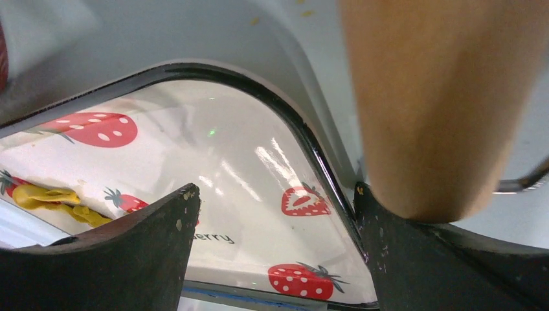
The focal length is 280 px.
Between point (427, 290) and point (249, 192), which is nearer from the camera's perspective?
point (427, 290)

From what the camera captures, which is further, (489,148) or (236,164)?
(236,164)

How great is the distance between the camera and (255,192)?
0.190 metres

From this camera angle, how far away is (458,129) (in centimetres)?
9.4

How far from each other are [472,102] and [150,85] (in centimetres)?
13.2

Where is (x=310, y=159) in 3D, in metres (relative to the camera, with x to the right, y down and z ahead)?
(0.016, 0.001, 0.132)

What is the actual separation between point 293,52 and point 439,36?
1.80 inches

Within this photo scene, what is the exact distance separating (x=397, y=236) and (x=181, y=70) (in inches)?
4.24

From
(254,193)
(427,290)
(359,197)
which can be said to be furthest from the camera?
(254,193)

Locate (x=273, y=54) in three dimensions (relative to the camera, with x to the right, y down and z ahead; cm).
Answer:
(-0.1, -3.8, 10.2)

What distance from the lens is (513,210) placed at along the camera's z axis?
0.428ft

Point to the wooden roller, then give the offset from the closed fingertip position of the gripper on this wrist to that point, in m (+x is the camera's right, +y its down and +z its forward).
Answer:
[440, 97], offset (0.052, -0.036, -0.062)

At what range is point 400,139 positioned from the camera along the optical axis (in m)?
0.104

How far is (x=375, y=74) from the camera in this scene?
0.092 m

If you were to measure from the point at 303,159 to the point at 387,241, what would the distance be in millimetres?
52

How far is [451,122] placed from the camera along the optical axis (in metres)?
0.093

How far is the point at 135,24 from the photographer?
0.353 ft

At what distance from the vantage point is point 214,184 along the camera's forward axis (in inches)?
7.80
